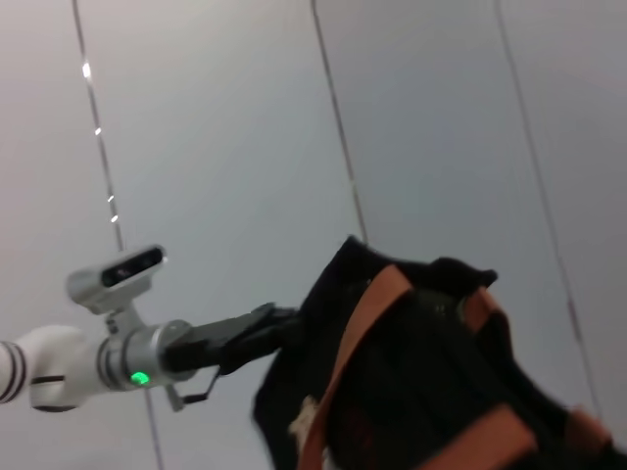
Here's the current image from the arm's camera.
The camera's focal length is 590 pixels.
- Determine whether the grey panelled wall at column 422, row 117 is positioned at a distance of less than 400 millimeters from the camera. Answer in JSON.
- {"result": false}
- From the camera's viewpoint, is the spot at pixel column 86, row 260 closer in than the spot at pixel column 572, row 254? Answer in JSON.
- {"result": false}
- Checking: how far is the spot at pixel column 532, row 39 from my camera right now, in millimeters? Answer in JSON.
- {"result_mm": 684}
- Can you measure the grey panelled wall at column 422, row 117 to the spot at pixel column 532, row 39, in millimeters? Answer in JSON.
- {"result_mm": 208}
